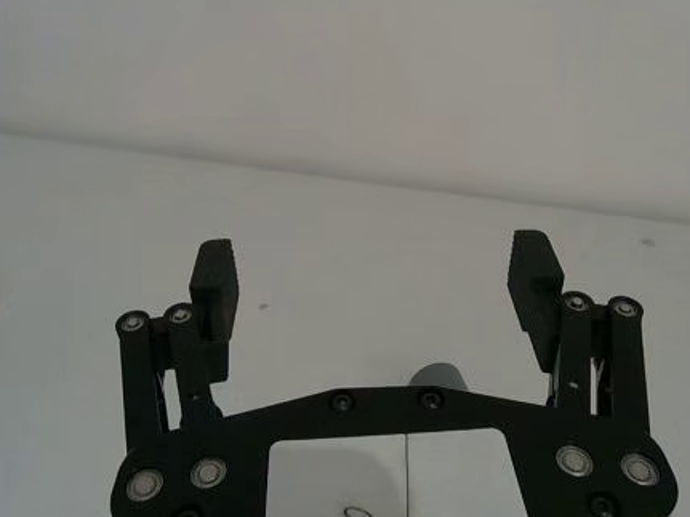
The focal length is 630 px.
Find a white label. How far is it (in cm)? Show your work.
Pixel: (333, 496)
Opposite edges: (268, 501), (522, 501)
Apparent span = 522 − 268 = 254 px
Physical span ≈ 4.3 cm
Depth = focal length × physical span / apparent span = 630 × 4.3 / 254 = 10.7 cm
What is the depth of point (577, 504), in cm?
10.4
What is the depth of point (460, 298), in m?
0.389
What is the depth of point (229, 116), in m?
0.493
